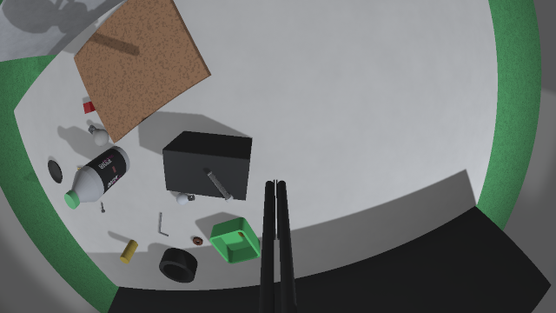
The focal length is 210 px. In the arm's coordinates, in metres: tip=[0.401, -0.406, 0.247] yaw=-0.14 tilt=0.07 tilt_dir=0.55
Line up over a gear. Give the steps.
Gear: at (197, 239)
Spot straight below the gripper: (267, 112)
Gap right in the image ≈ -0.181 m
Gap up in the image ≈ -0.292 m
Image right, in the arm's axes = (cos(yaw), sin(yaw)) = (cos(-0.14), sin(-0.14)) = (0.990, -0.140)
Image up, in the arm's axes = (-sin(yaw), cos(yaw)) = (0.140, 0.990)
Move = gap right × image right + gap up × image up = -0.181 × (0.990, -0.140) + (-0.292) × (0.140, 0.990) = (-0.220, -0.264) m
Target = tip + move = (0.401, -0.406) + (-0.220, -0.264) = (0.181, -0.670) m
Length of the move = √((-0.220)² + (-0.264)²) = 0.344 m
Lined up before the move (within 0.02 m)? 0.344 ≥ 0.02, so no
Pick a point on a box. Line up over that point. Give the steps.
Box: at (205, 158)
Spot straight below the gripper: (267, 112)
Gap right in the image ≈ -0.090 m
Gap up in the image ≈ -0.042 m
Image right, in the arm's axes = (cos(yaw), sin(yaw)) = (cos(-0.14), sin(-0.14)) = (0.990, -0.140)
Image up, in the arm's axes = (-sin(yaw), cos(yaw)) = (0.140, 0.990)
Move = gap right × image right + gap up × image up = -0.090 × (0.990, -0.140) + (-0.042) × (0.140, 0.990) = (-0.095, -0.029) m
Target = tip + move = (0.401, -0.406) + (-0.095, -0.029) = (0.306, -0.435) m
Length of the move = √((-0.095)² + (-0.029)²) = 0.099 m
Lined up before the move (within 0.02 m)? 0.099 ≥ 0.02, so no
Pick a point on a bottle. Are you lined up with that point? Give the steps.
Bottle: at (97, 176)
Spot straight below the gripper: (267, 112)
Gap right in the image ≈ -0.306 m
Gap up in the image ≈ -0.065 m
Image right, in the arm's axes = (cos(yaw), sin(yaw)) = (cos(-0.14), sin(-0.14)) = (0.990, -0.140)
Image up, in the arm's axes = (-sin(yaw), cos(yaw)) = (0.140, 0.990)
Move = gap right × image right + gap up × image up = -0.306 × (0.990, -0.140) + (-0.065) × (0.140, 0.990) = (-0.312, -0.022) m
Target = tip + move = (0.401, -0.406) + (-0.312, -0.022) = (0.089, -0.428) m
Length of the move = √((-0.312)² + (-0.022)²) = 0.313 m
Lined up (within 0.02 m)? 0.313 ≥ 0.02, so no
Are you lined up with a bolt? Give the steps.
Bolt: at (221, 188)
Spot straight below the gripper: (267, 112)
Gap right in the image ≈ -0.072 m
Gap up in the image ≈ -0.085 m
Image right, in the arm's axes = (cos(yaw), sin(yaw)) = (cos(-0.14), sin(-0.14)) = (0.990, -0.140)
Image up, in the arm's axes = (-sin(yaw), cos(yaw)) = (0.140, 0.990)
Move = gap right × image right + gap up × image up = -0.072 × (0.990, -0.140) + (-0.085) × (0.140, 0.990) = (-0.083, -0.074) m
Target = tip + move = (0.401, -0.406) + (-0.083, -0.074) = (0.318, -0.480) m
Length of the move = √((-0.083)² + (-0.074)²) = 0.111 m
Lined up (within 0.02 m)? 0.111 ≥ 0.02, so no
